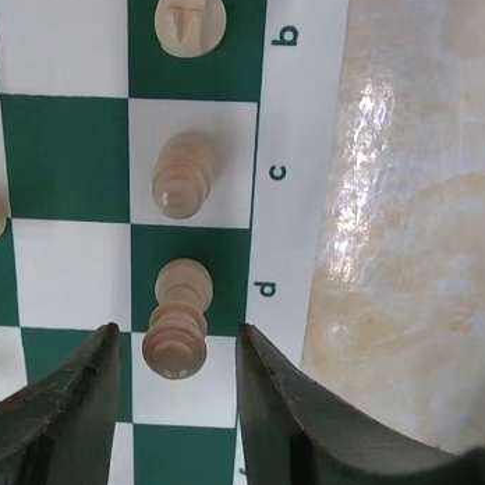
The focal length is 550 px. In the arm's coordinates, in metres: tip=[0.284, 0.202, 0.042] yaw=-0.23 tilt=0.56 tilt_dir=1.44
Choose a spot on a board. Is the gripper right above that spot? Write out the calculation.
Board: pixel (39, 31)
Where the gripper would land: (178, 336)
Gap right in the image: about -0.040 m
Gap up in the image: about 0.079 m
Image right, in the arm's axes = (cos(yaw), sin(yaw)) = (cos(-0.23), sin(-0.23)) = (0.974, -0.228)
Image up, in the arm's axes = (-sin(yaw), cos(yaw)) = (0.228, 0.974)
Move = gap right * image right + gap up * image up = -0.040 * (0.974, -0.228) + 0.079 * (0.228, 0.974) = (-0.021, 0.086) m
Target = tip + move = (0.284, 0.202) + (-0.021, 0.086) = (0.263, 0.288) m
Distance to move = sqrt((-0.021)^2 + 0.086^2) = 0.089 m
Lined up (within 0.02 m)? 0.089 >= 0.02, so no
